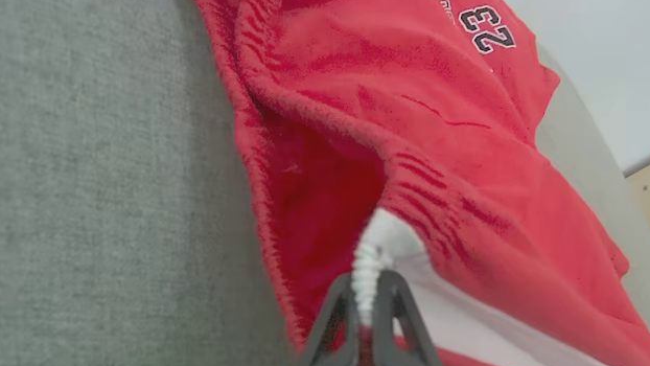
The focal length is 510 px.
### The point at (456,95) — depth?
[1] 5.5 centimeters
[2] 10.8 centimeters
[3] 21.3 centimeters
3

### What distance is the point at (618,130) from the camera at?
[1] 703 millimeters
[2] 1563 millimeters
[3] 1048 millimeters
3

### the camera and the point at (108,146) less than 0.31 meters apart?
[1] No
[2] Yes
2

